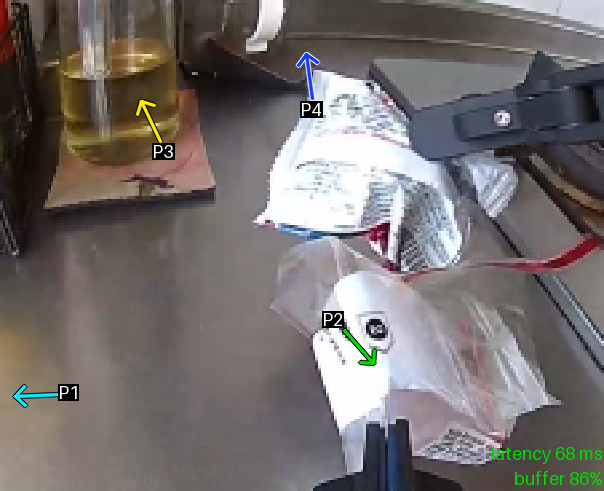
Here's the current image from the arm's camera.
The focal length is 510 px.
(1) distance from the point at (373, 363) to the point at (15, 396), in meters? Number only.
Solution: 0.168
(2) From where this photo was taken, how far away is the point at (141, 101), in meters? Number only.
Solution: 0.294
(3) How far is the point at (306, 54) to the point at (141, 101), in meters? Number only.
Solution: 0.219
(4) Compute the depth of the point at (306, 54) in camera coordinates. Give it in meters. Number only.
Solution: 0.466
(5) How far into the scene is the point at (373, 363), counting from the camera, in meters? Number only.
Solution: 0.119
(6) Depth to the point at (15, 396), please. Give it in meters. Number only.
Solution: 0.195
